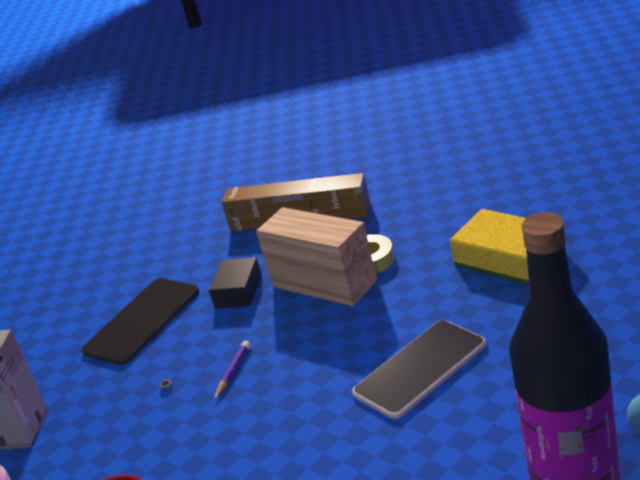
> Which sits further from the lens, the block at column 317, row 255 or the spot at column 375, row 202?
The spot at column 375, row 202.
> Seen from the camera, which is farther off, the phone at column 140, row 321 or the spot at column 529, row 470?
The phone at column 140, row 321.
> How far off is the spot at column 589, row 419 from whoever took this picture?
0.84 m.
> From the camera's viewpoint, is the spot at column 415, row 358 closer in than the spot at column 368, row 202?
Yes.
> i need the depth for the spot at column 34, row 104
2.02 m.
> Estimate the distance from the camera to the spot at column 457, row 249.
1.27 m.
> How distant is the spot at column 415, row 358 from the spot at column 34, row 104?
1.15 m.
